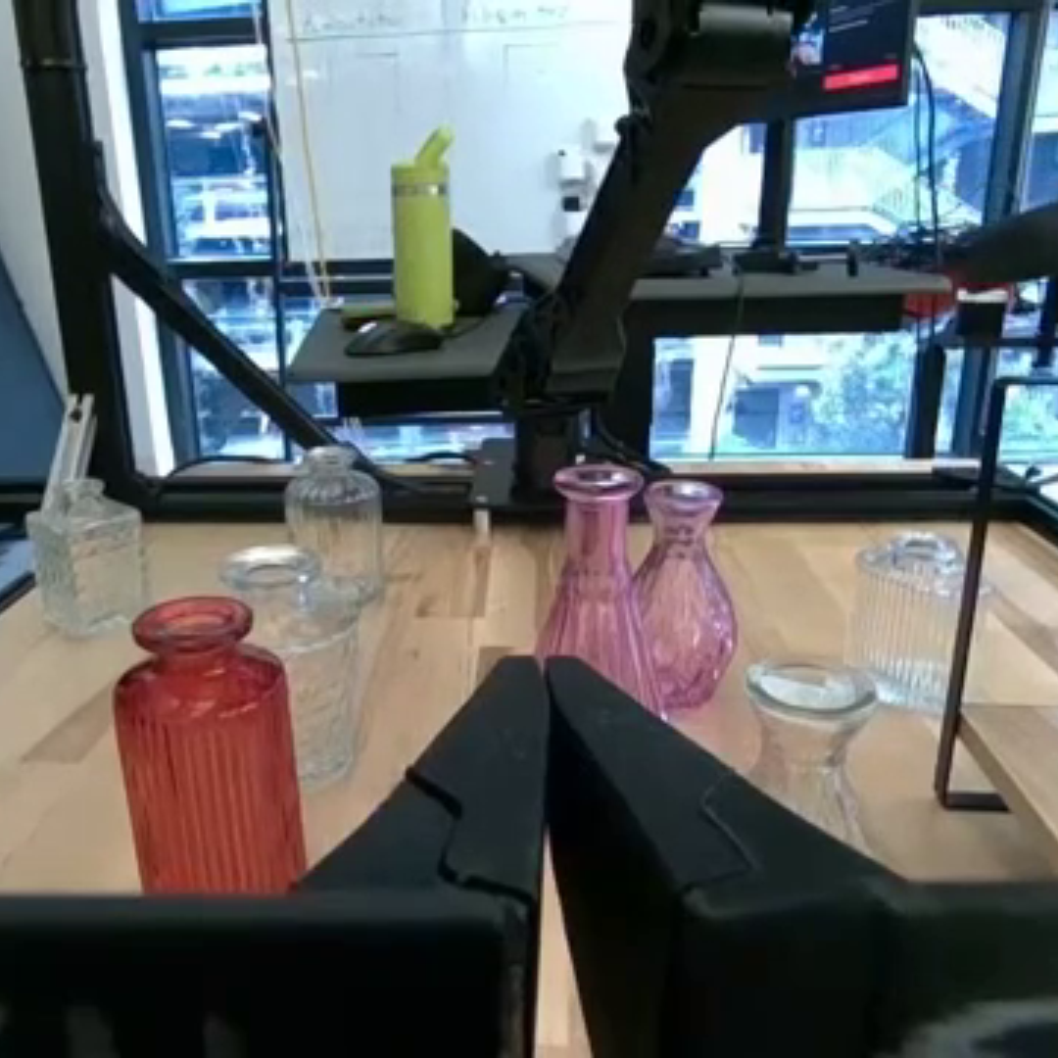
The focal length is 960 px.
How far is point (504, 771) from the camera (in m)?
0.075
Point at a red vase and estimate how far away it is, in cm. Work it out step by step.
Location: (198, 703)
Edge pixels: (122, 758), (289, 739)
Size in pixels = √((289 - 122)² + (758 - 739)²) = 168 px
True size ≈ 4.8 cm
Depth = focal length · true size / size in pixels = 960 · 4.8 / 168 = 27.4 cm
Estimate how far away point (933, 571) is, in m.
0.471
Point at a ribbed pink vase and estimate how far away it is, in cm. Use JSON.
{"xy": [592, 630], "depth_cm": 38.4}
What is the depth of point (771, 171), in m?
1.334
